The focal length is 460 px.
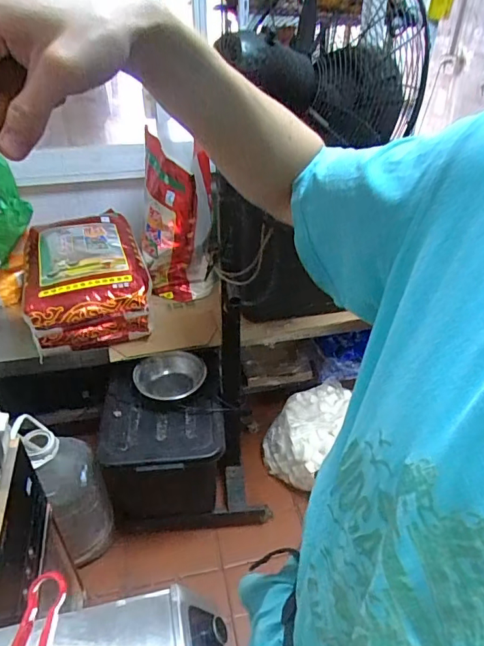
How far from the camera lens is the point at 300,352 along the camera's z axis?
1851 mm

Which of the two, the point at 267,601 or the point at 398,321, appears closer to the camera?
the point at 398,321

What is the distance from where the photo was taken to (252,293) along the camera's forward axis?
124.3 centimetres

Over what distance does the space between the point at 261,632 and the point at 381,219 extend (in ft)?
1.277

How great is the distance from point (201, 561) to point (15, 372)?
0.844 metres

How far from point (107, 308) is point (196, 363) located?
13.33 inches

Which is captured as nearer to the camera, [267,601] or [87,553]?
[267,601]

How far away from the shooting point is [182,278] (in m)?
1.670

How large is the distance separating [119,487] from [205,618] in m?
0.909

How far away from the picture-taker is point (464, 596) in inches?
8.25

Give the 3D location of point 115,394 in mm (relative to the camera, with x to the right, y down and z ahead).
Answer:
(-402, 226, 1470)

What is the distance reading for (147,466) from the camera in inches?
49.80

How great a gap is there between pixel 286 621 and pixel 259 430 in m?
1.373

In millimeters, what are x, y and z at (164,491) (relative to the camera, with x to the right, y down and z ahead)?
(-250, 542, 1500)

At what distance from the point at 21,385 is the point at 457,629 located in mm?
1630

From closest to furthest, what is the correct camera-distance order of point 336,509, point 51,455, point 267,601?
point 336,509, point 267,601, point 51,455

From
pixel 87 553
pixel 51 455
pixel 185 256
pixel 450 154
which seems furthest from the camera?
pixel 185 256

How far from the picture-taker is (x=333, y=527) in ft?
1.029

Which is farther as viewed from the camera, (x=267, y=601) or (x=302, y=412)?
(x=302, y=412)

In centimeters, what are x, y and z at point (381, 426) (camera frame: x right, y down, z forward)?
(8.2, 6.1, 27.4)

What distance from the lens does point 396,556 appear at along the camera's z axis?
23.1 centimetres

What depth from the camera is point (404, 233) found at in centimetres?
31.0

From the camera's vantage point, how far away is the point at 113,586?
138.8 cm
